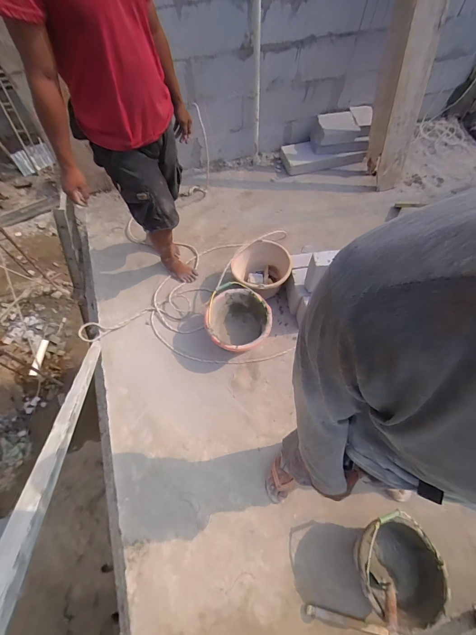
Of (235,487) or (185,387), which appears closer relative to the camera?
(235,487)

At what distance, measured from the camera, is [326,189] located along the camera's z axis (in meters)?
2.158

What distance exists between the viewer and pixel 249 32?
163.2 centimetres

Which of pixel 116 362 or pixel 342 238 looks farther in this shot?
pixel 342 238

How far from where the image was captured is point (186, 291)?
1.729 metres

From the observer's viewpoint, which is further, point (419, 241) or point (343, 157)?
point (343, 157)

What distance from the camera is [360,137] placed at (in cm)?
213.5

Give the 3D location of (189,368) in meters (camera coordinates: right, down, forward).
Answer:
(-0.236, 0.247, 1.535)

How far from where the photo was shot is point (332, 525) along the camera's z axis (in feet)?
4.026

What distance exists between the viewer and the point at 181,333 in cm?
162.7

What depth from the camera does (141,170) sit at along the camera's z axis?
1153 mm

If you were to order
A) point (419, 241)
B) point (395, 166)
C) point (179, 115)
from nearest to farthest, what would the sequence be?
point (419, 241) < point (179, 115) < point (395, 166)

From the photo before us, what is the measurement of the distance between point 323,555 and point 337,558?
0.049 meters

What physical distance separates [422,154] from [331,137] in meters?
0.735

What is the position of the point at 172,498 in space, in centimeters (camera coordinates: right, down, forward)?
(-25.9, 71.8, 126.4)

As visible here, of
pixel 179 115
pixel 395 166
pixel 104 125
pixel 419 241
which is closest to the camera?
pixel 419 241

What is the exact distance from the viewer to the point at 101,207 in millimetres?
2096

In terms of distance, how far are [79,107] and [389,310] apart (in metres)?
1.145

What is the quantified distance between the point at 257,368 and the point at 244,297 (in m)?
0.343

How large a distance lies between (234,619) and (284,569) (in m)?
0.227

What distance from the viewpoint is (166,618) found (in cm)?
111.7

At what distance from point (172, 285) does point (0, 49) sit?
1.248m

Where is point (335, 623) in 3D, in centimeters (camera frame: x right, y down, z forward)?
(33.5, 105.1, 109.2)
